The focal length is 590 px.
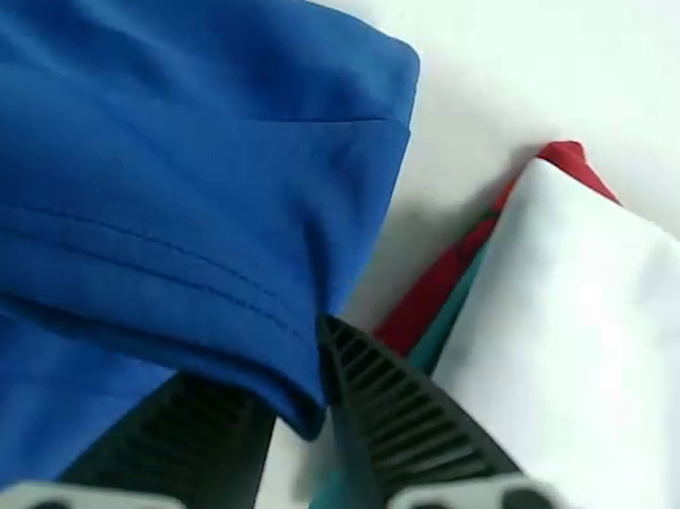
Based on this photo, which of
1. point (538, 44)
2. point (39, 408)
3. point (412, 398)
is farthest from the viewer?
point (538, 44)

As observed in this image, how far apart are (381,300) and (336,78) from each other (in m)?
0.081

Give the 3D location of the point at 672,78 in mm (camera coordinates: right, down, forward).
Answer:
(135, -71, 236)

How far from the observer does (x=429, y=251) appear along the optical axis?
0.720 feet

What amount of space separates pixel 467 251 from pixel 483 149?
0.141 ft

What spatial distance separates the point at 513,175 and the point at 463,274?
50 mm

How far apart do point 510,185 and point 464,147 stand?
0.023 metres

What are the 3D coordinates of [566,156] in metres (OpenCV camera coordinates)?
(0.082, -0.036, 0.213)

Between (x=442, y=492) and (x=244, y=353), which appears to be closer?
(x=442, y=492)

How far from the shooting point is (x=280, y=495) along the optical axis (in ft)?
0.709

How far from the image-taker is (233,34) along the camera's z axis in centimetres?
18.7

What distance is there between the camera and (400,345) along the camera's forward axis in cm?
20.2

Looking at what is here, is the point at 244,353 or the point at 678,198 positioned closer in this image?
the point at 244,353

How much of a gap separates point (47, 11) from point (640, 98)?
21.5cm

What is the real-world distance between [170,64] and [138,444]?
0.128 m

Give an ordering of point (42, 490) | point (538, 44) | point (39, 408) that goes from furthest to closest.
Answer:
point (538, 44), point (39, 408), point (42, 490)

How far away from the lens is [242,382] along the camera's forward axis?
10.8 cm

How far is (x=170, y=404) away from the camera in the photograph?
9.9 centimetres

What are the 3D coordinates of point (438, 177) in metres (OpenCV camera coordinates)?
(0.037, -0.029, 0.218)

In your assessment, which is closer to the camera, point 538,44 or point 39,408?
point 39,408

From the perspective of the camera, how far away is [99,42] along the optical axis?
0.577ft

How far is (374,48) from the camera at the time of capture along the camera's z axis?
0.198 meters

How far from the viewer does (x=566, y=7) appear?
0.222 metres
